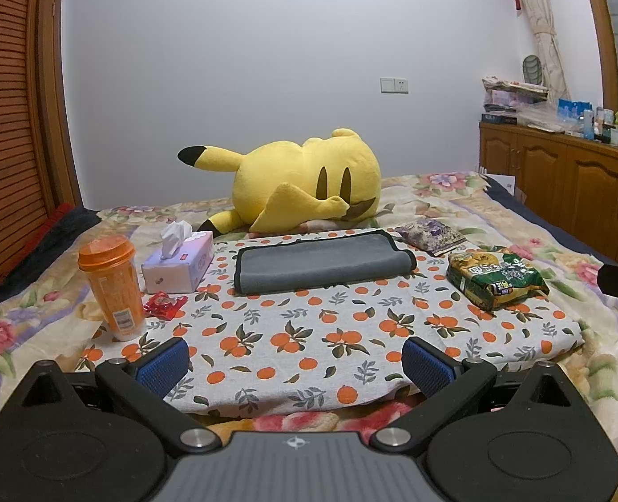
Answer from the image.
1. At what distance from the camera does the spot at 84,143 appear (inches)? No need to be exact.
65 in
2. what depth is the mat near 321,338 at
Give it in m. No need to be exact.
0.41 m
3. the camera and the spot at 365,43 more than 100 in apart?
no
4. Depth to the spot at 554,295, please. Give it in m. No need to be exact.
0.46 m
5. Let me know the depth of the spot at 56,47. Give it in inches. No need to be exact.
50 in
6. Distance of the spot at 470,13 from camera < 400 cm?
yes
